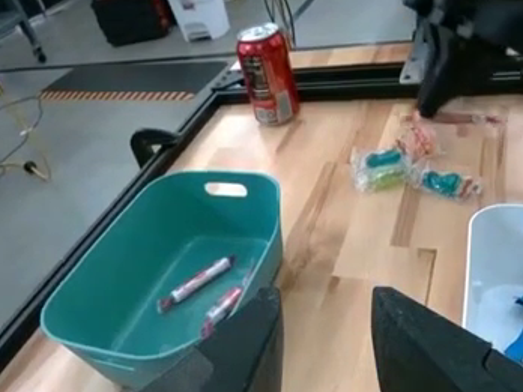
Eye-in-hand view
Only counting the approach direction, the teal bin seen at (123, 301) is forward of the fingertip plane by 11.7 in.
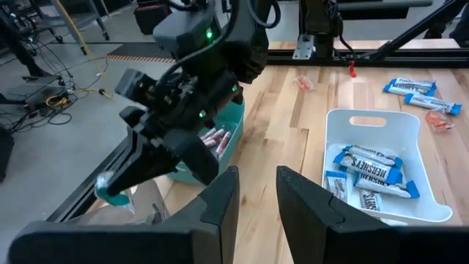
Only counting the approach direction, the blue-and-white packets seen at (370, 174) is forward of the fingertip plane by 9.2 in.
